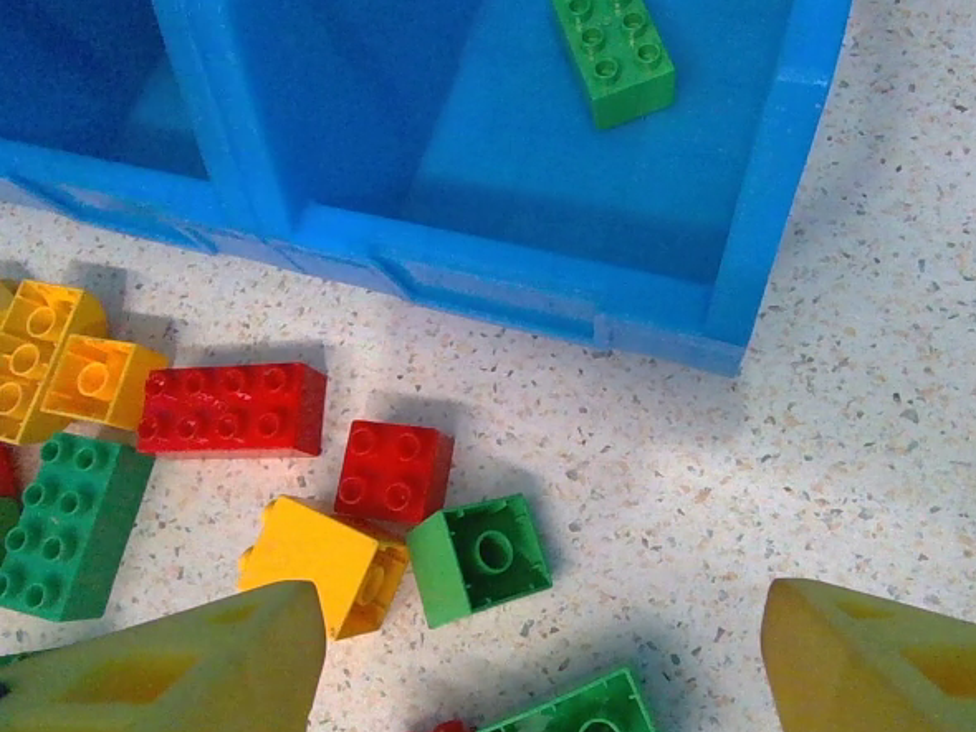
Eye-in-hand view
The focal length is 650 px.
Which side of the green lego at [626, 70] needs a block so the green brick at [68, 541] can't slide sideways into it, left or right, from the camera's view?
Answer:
left
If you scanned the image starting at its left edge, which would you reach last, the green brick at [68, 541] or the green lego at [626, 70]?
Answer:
the green lego
